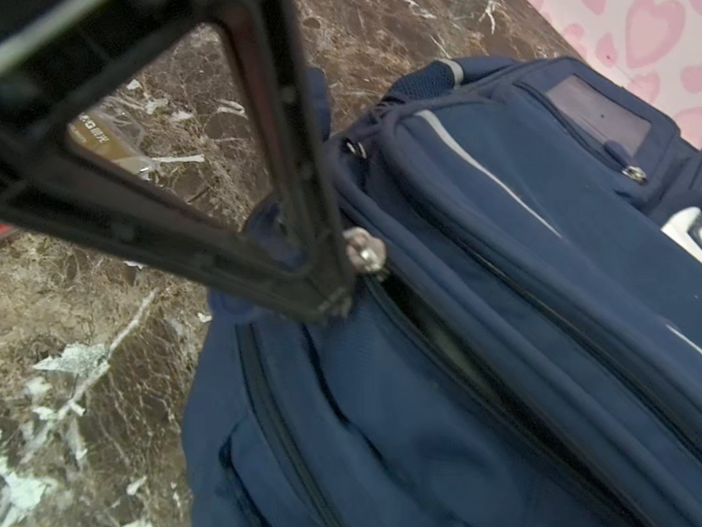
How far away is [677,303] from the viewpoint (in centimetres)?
16.8

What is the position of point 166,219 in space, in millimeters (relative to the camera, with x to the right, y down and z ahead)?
(-32, -7, 85)

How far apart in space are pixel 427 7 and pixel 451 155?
0.412 meters

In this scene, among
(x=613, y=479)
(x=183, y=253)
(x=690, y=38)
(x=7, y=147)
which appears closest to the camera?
(x=7, y=147)

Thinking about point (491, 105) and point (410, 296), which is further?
point (491, 105)

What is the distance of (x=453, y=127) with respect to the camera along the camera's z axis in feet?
0.623

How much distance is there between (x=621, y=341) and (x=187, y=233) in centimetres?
11.7

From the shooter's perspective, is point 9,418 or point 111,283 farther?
point 111,283

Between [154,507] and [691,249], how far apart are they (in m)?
0.275

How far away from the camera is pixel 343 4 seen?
1.528 feet

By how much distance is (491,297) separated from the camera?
0.131 meters

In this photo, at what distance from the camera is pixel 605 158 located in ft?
0.755

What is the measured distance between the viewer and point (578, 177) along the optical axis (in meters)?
0.200

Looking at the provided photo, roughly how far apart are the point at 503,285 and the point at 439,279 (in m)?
0.024

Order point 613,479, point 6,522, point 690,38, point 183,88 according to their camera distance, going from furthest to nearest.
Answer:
point 690,38 > point 183,88 > point 6,522 > point 613,479

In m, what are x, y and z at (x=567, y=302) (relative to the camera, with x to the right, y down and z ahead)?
(0.065, 0.011, 0.126)

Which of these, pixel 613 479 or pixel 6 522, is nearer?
pixel 613 479

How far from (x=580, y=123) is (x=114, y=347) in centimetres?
26.7

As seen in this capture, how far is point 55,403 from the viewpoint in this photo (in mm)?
218

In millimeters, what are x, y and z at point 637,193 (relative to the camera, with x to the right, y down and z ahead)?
(151, -35, 218)

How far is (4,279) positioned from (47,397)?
66 millimetres

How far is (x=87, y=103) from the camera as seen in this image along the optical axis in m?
0.071

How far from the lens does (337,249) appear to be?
105 millimetres
